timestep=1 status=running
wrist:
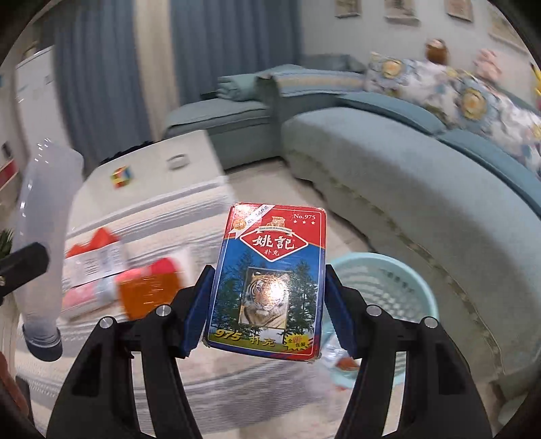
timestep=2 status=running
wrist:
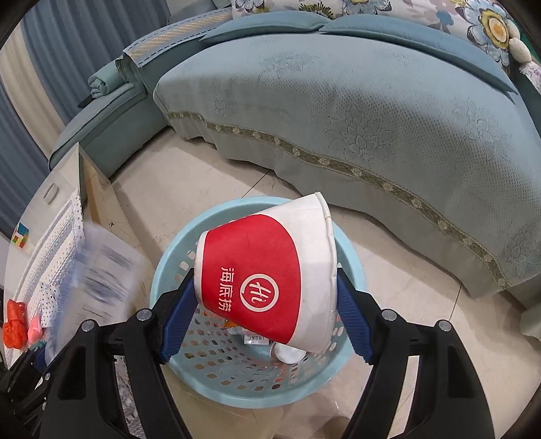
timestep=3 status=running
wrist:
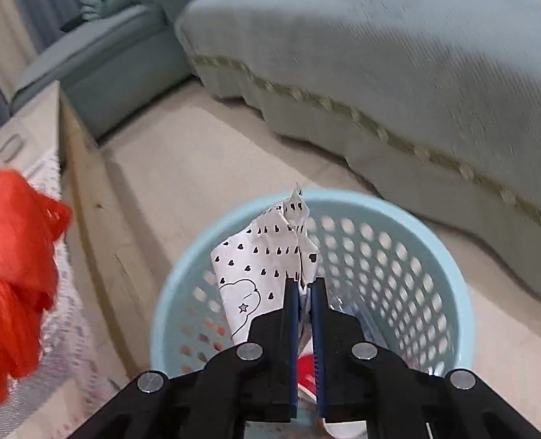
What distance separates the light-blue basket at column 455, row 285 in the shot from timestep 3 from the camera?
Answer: About 21.5 cm from the camera.
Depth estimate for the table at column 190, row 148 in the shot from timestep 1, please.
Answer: Estimated at 78.5 cm.
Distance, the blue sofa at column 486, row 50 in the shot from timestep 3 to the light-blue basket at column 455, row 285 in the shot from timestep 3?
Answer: The distance is about 30.4 cm.
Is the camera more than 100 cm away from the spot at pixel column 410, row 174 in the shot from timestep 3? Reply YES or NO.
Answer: NO
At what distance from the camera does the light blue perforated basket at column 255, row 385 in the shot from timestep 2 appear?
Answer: About 20.1 cm from the camera.
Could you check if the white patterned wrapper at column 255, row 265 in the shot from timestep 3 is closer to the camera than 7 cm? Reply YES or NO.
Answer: NO
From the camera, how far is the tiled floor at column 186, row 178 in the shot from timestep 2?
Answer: The camera is 88.3 cm from the tiled floor at column 186, row 178 in the shot from timestep 2.
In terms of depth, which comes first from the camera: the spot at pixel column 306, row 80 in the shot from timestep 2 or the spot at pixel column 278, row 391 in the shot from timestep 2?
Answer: the spot at pixel column 278, row 391 in the shot from timestep 2
